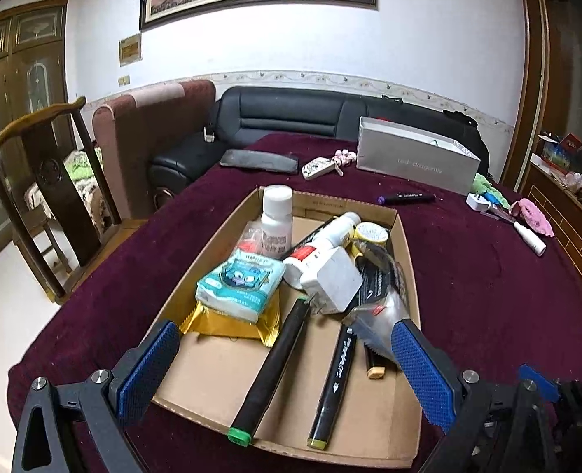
farther of the white charger at column 335, row 280 and the shallow cardboard tray at column 405, row 445:
white charger
range the white pill bottle at column 277, row 218 to the blue tissue pack at column 240, row 289 (cm):
9
distance from the key fob at column 319, row 167 to the shallow cardboard tray at column 405, row 445 (cm):
46
the key fob at column 319, row 167 or the plastic bag at column 380, row 301 in front:
plastic bag
the plastic bag at column 380, row 301–the dark case at column 259, row 162 distance (cm):
40
the white pill bottle at column 277, row 218 depth (cm):
25
the dark case at column 259, row 162 range from camera (cm):
49
